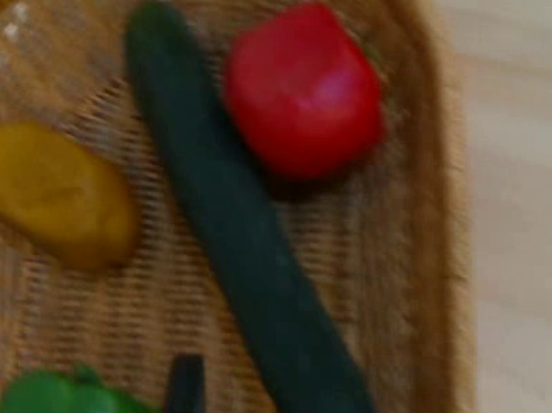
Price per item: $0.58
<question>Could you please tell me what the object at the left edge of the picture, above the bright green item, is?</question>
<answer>A yellow-brown potato-like object</answer>
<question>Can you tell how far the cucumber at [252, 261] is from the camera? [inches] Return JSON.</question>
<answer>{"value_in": 14.1}</answer>
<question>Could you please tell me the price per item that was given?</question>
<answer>The price given is $0.58 per item.</answer>
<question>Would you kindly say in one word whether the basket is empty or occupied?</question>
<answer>Occupied</answer>
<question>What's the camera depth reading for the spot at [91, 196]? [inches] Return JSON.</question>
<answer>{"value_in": 14.9}</answer>
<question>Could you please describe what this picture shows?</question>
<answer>A woven basket on a pale wooden surface holds a long dark green cucumber, a rounded red item, a yellow-brown potato-like object and a partly visible bright green item.</answer>
